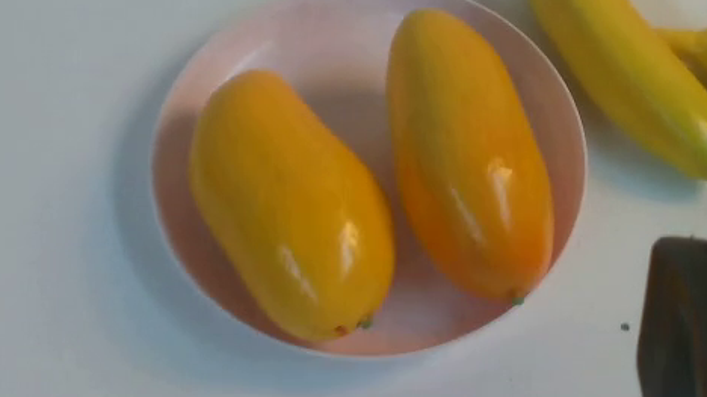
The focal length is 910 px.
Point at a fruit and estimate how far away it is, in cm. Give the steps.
Pixel: (296, 210)
Edge pixels: (218, 90), (368, 322)
Span in pixels = √((368 − 218)² + (322 − 90)²) = 276 px
Physical span ≈ 11.0 cm
Distance from the camera = focal length × physical span / span in pixels = 910 × 11.0 / 276 = 36.3 cm
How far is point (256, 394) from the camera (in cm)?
35.3
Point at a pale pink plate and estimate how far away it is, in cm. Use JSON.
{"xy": [324, 36], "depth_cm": 43.7}
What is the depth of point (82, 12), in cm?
45.7
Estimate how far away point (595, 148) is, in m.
0.411
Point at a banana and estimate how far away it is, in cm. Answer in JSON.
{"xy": [612, 50], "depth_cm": 39.5}
